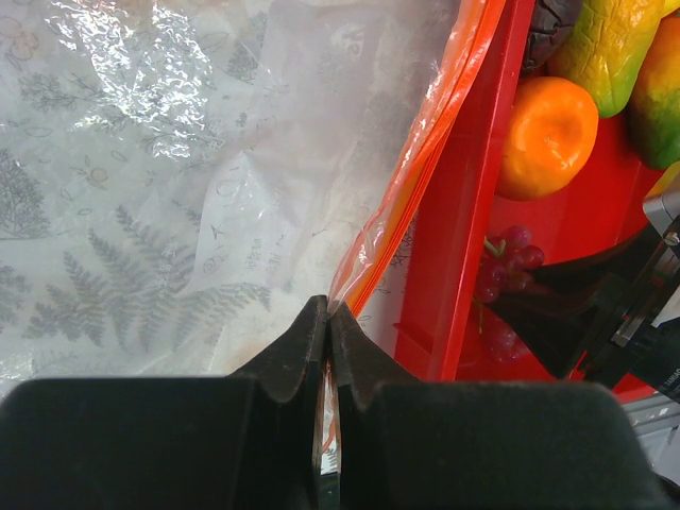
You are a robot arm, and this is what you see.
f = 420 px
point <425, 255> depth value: 30 centimetres
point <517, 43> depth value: 21 centimetres
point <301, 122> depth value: 26 centimetres
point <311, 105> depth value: 25 centimetres
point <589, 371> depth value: 25 centimetres
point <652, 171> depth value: 39 centimetres
